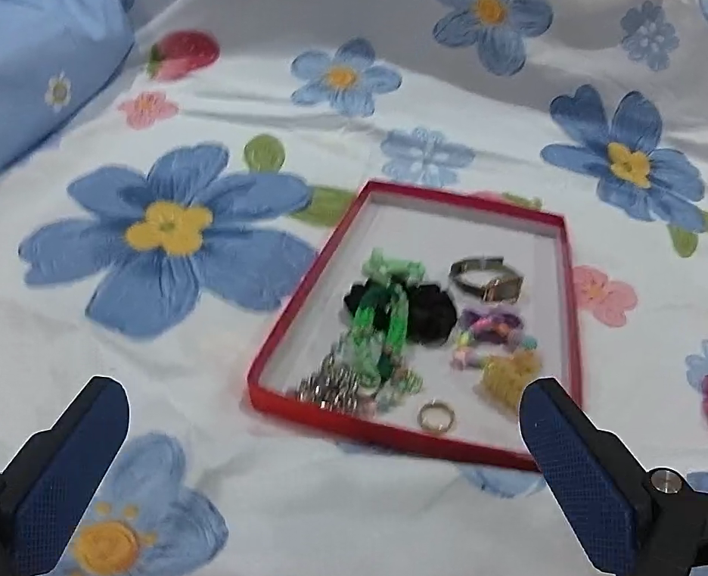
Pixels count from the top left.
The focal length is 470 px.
Given the surface at (649, 133) and the surface at (420, 558), return the one farther from the camera.
A: the surface at (649, 133) B: the surface at (420, 558)
Answer:
A
In this photo, does the surface at (312, 74) lie less than 80 centimeters from the point the shot was taken from?
A: Yes B: No
Answer:
A
Camera-to-surface at (647, 53) range?
A: 115.2 centimeters B: 243.0 centimeters C: 25.9 centimeters D: 54.6 centimeters
Answer:
D
Does the camera see the surface at (629, 102) from a shorter distance than the surface at (2, 237)?
A: Yes B: No
Answer:
B
In this picture, how far from the camera is the surface at (479, 449)?
A: 12.5 centimeters B: 24.7 centimeters
Answer:
B
What distance is there between the surface at (649, 133) and the surface at (2, 237)?
A: 171.2 centimeters B: 43.0 centimeters C: 85.8 centimeters D: 21.6 centimeters
Answer:
C
